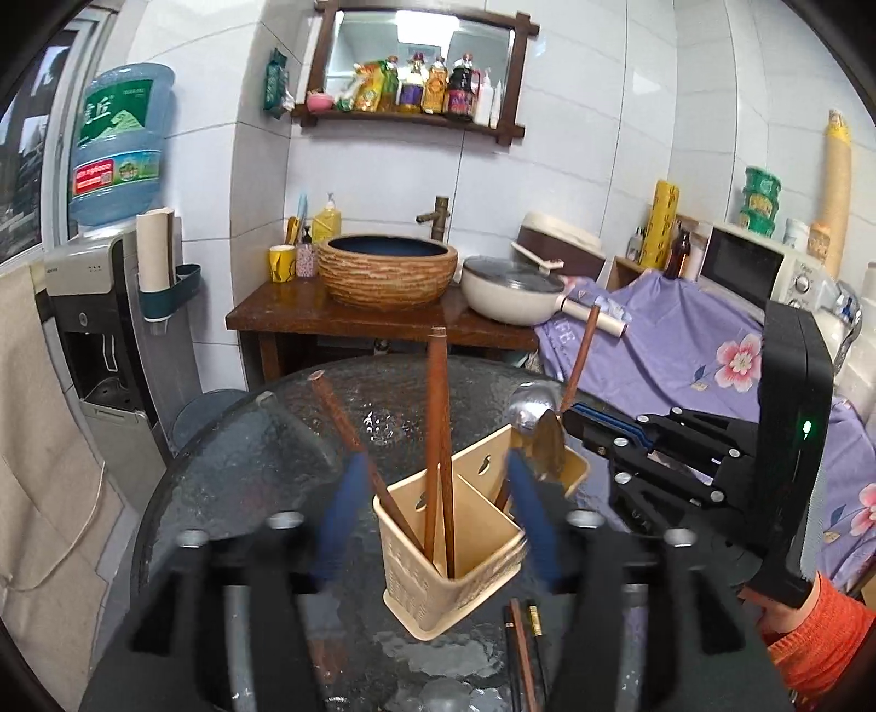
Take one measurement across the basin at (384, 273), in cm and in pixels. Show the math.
Actual size ≈ 34.3 cm
Edge pixels: (318, 268), (452, 276)
Size in the image = √((452 − 318)² + (276 − 268)²) = 134 px
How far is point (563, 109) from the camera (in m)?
0.884
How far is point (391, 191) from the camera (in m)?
1.018
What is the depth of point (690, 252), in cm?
86.1
